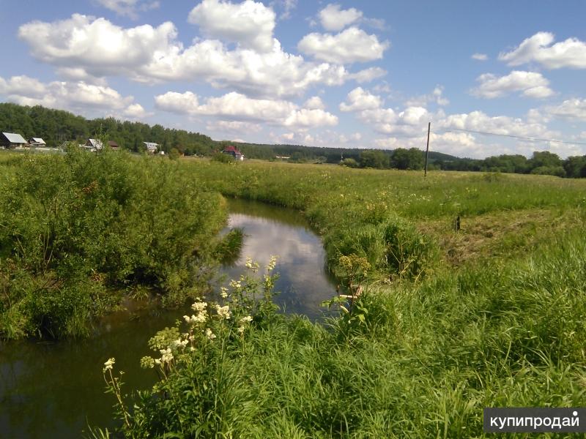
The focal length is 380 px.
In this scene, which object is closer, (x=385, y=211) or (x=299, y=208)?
(x=385, y=211)

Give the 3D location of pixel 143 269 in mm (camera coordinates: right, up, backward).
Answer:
(-3790, -1269, -9617)

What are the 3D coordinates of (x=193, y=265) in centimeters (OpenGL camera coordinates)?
(-260, -120, -997)

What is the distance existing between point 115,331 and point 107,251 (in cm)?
171

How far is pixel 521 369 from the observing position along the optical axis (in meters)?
4.04

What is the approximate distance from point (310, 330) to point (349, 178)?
2680 cm

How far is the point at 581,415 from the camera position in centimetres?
323

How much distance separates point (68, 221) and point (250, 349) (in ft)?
18.3

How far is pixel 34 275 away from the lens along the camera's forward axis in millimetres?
7867

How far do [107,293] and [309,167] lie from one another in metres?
44.0

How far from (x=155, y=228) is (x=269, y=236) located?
9175 millimetres

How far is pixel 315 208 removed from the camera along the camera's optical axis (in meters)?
22.8

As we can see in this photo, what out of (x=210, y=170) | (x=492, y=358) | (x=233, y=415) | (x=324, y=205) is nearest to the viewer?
(x=233, y=415)

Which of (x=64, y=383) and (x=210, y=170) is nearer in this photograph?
(x=64, y=383)

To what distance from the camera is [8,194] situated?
7934 mm

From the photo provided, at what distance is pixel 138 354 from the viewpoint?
7.23 m

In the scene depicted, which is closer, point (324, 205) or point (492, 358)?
point (492, 358)

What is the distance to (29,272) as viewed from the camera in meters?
7.74

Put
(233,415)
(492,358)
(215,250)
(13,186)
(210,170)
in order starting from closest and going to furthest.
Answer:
(233,415) → (492,358) → (13,186) → (215,250) → (210,170)

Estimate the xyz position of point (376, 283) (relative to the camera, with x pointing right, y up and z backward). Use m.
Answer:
(2.02, -1.54, -9.14)

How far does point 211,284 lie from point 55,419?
17.2 ft

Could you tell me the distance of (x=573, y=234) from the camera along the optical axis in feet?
26.7

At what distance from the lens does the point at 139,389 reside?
602 cm
